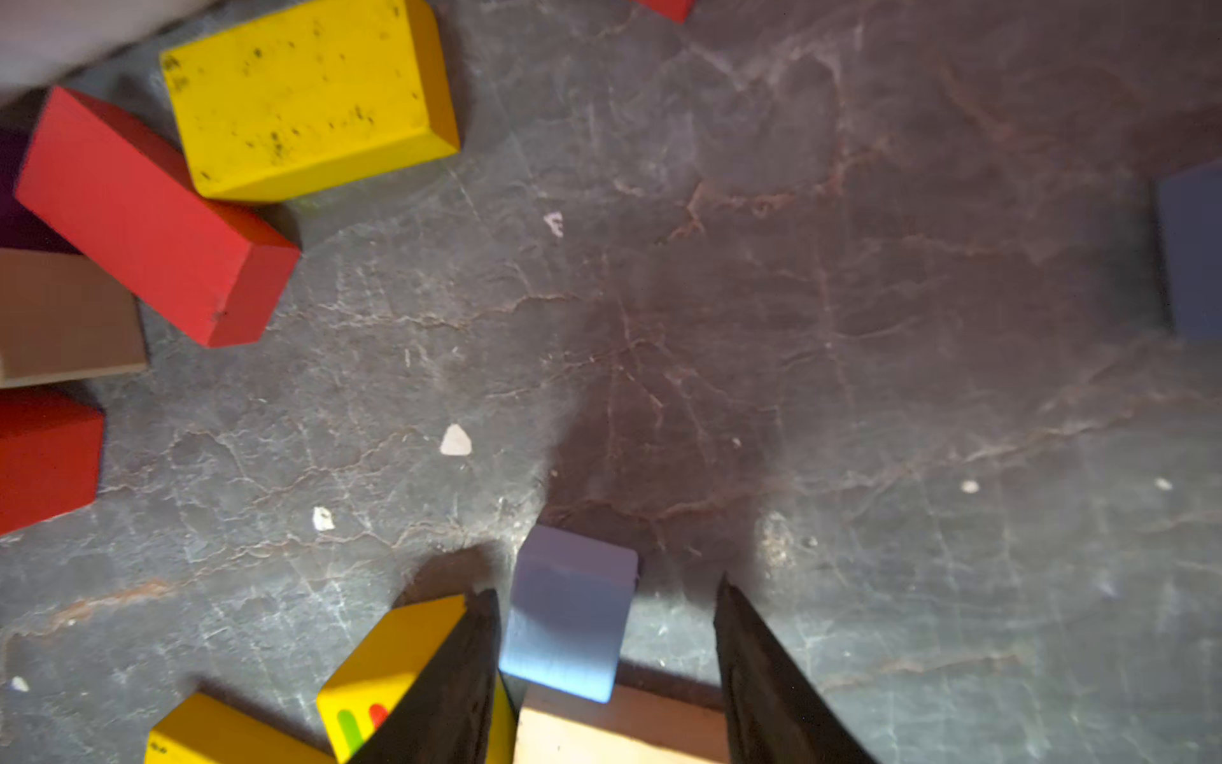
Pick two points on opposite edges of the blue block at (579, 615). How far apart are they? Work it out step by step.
True size ~ 2.7 cm
Edge pixels: (511, 600), (625, 626)
Size in pixels = sqrt((625 - 511)**2 + (626 - 600)**2) = 117 px
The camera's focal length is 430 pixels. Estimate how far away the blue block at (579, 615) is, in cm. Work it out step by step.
Depth = focal length * true size / size in pixels = 430 * 2.7 / 117 = 9.9 cm
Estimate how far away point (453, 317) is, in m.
0.110
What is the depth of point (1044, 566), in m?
0.099
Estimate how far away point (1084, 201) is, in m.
0.088
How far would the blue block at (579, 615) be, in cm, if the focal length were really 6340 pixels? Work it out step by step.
Depth = focal length * true size / size in pixels = 6340 * 2.7 / 117 = 146.3 cm
